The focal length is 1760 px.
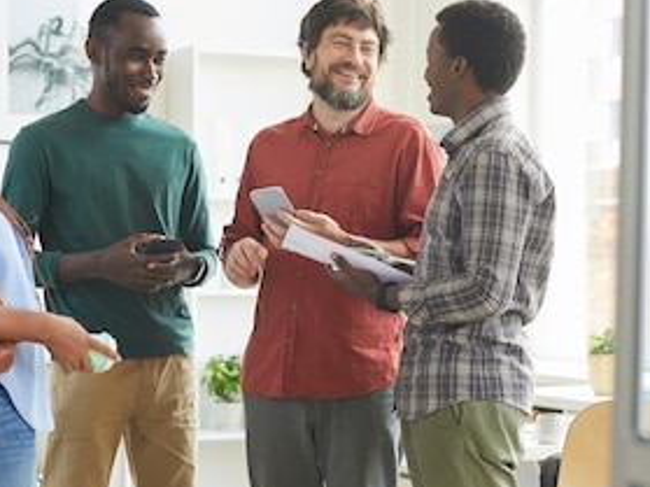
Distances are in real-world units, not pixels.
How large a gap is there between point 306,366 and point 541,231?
668 millimetres

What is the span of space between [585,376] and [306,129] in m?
2.50

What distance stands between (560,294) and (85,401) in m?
3.19

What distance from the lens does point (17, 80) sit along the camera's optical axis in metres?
6.91

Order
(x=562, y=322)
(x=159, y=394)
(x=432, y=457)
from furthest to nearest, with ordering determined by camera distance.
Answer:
(x=562, y=322)
(x=159, y=394)
(x=432, y=457)

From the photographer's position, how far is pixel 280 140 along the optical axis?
3.93 m

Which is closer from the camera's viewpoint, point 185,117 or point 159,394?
point 159,394

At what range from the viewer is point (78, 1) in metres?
6.97

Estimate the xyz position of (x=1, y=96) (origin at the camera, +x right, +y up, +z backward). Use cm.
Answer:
(-125, 56, -689)

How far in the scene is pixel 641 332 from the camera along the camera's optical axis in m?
1.50

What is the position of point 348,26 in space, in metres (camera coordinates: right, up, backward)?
(0.05, 0.46, -3.78)

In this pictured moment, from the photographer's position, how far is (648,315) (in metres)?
1.51

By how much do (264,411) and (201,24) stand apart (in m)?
3.62

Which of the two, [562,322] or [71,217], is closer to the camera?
[71,217]

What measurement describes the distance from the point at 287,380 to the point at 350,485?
0.26 metres

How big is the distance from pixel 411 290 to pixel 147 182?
844 mm

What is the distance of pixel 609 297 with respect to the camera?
6.31 m

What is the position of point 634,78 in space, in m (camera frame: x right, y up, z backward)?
(0.26, 0.14, -1.50)

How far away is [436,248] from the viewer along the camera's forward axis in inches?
132

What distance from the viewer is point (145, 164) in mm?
3955

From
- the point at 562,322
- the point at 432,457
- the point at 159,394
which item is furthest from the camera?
the point at 562,322

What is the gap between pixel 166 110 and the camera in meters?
7.27

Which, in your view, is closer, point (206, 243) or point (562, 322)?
point (206, 243)
